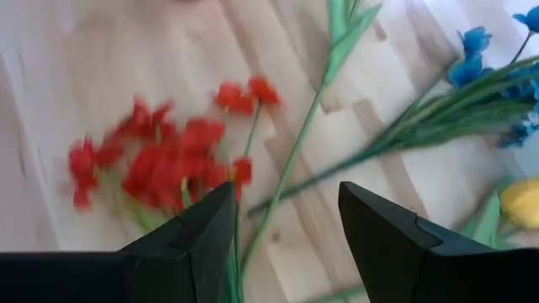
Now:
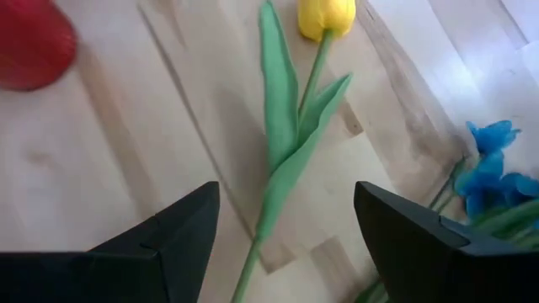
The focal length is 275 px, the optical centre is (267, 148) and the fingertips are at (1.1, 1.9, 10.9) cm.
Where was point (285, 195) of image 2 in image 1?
[339, 63]
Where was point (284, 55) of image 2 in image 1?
out of view
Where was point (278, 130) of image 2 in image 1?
[337, 23]
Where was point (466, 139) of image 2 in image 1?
[457, 48]
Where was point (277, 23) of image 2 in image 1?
out of view
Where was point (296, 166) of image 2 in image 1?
[346, 47]
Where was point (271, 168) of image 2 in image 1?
[332, 44]
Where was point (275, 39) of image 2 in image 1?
out of view
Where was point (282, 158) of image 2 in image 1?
[338, 39]
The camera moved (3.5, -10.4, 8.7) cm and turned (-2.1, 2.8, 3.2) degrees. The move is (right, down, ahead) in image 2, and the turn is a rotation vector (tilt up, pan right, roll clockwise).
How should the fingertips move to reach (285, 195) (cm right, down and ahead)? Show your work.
In image 1: (339, 63)
Lens distortion: small
With the camera's turn undone = (339, 63) rotated by (2.1, -2.8, -3.2) degrees = (320, 49)
Shift in y = 49 - 195 = -146 px
Pixels from centre = 49 - 148 = -99 px
Depth = (focal length * move down - pixels from centre * move ahead) / shift = (275 * (-10.4) - (-99) * 8.7) / (-146) = (-2860 - (-861.3)) / (-146) = -1998.7 / (-146) = 13.7 cm
Right of the camera = (x - centre x) * depth / focal length = (285 - 267) * 13.7 / 275 = 0.9 cm
Down from the camera = (y - centre y) * depth / focal length = (195 - 148) * 13.7 / 275 = 2.3 cm
Offset = (right, down, depth) - fingertips = (0.9, 2.3, 13.7) - (1.1, 1.9, 10.9) = (-0.2, 0.4, 2.8) cm
Between the fingers? no
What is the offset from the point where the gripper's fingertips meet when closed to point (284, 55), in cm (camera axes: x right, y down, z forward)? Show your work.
In image 1: out of view, so can't triangulate
Depth by eye ~ 13.8 cm
Right of the camera = (x - centre x) * depth / focal length = (284 - 267) * 13.8 / 275 = 0.9 cm
Down from the camera = (y - centre y) * depth / focal length = (55 - 148) * 13.8 / 275 = -4.7 cm
Offset = (right, down, depth) - fingertips = (0.9, -4.7, 13.8) - (1.1, 1.9, 10.9) = (-0.2, -6.6, 2.9) cm
Between the fingers? no
